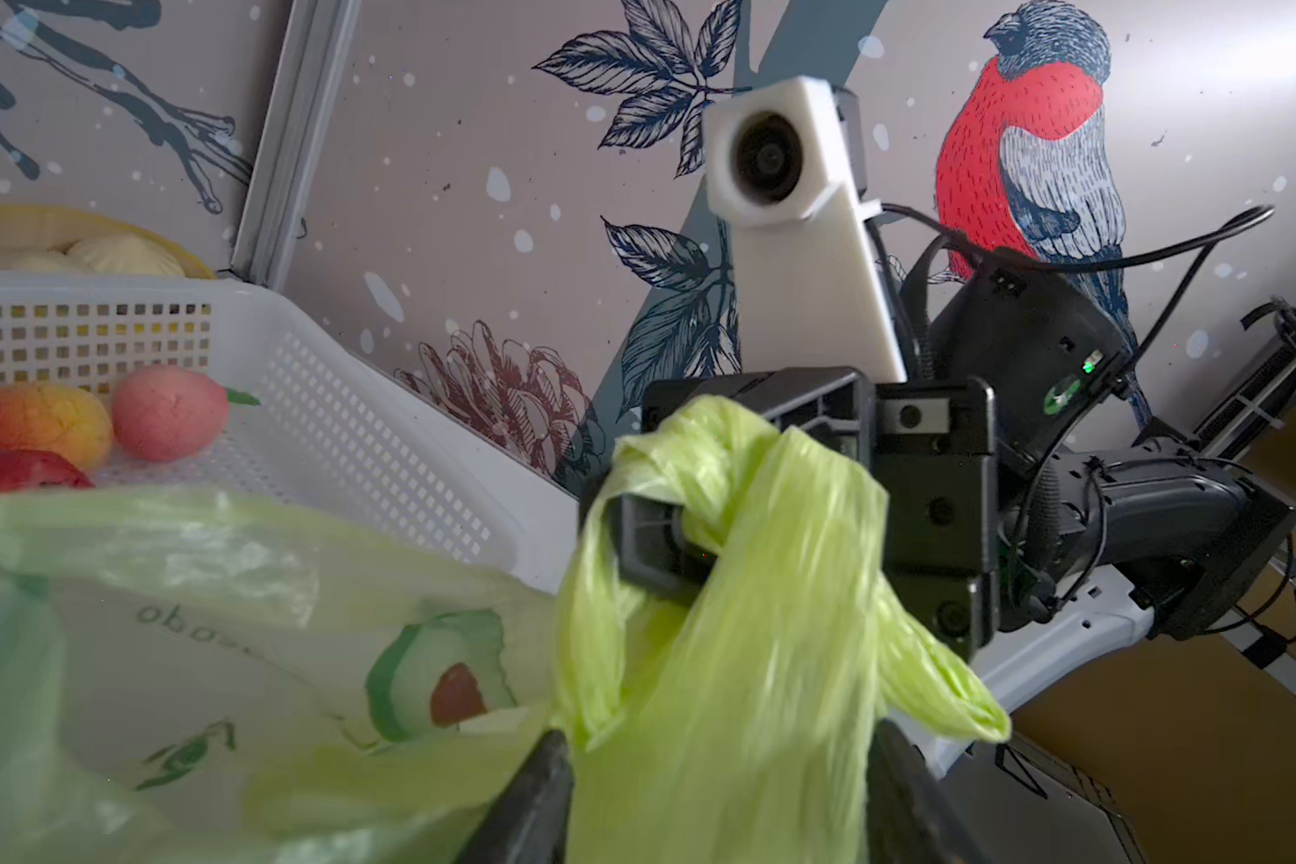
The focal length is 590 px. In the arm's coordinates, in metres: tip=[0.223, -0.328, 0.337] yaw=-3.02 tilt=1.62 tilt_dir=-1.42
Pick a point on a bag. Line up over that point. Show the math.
Bag: pixel (719, 631)
Where the gripper would land: (710, 751)
Offset right in the picture ≈ -0.006 m
Offset up in the picture ≈ 0.008 m
Picture right, in the arm's axes = (cos(yaw), sin(yaw)) = (cos(-3.02), sin(-3.02)) = (-0.993, -0.121)
Picture up, in the arm's axes = (-sin(yaw), cos(yaw)) = (0.121, -0.993)
Move = offset right × picture right + offset up × picture up = -0.006 × (-0.993, -0.121) + 0.008 × (0.121, -0.993) = (0.007, -0.007) m
Goal = tip + move = (0.223, -0.328) + (0.007, -0.007) = (0.230, -0.335) m
Length of the move = √(0.007² + (-0.007)²) = 0.010 m
Lined up to begin with (within 0.02 m)? 0.010 < 0.02, so yes
